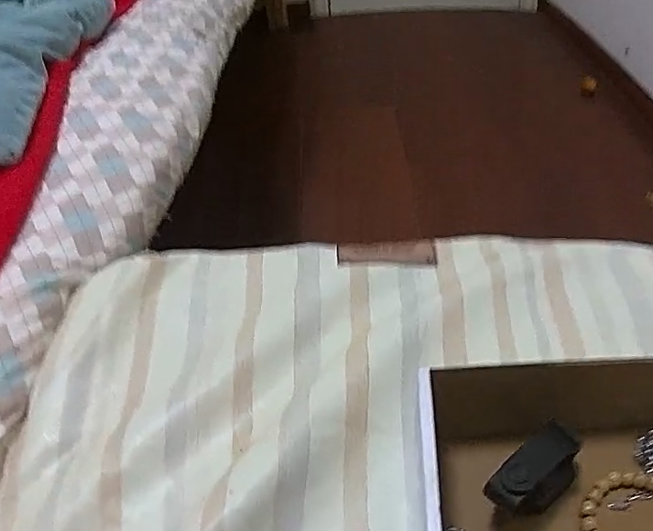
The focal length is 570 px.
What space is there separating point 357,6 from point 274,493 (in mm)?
2220

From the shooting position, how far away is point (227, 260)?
0.438 meters

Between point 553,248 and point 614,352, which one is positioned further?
point 553,248

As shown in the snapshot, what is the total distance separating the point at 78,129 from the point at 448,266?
0.449 m

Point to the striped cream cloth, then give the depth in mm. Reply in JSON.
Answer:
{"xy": [241, 398], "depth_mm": 336}

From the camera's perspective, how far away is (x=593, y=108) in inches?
57.96

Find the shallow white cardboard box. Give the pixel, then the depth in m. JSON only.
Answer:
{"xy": [429, 490], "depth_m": 0.216}

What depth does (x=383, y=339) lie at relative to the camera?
354mm

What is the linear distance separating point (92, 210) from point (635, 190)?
3.864 ft

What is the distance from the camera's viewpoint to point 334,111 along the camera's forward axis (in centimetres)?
152.6

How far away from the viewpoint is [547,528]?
259mm

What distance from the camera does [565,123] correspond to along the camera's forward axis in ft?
4.628

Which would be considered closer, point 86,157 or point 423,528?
point 423,528

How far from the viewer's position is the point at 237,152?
1.421 metres

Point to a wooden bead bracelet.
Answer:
(648, 513)

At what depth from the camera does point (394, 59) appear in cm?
175.7

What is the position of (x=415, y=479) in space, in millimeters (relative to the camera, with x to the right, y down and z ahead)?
(49, 116, 290)

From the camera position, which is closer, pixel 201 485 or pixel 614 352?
pixel 201 485

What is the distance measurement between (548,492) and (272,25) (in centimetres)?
213.6

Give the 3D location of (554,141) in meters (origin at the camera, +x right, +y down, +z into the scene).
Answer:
(0.576, -0.340, 1.349)
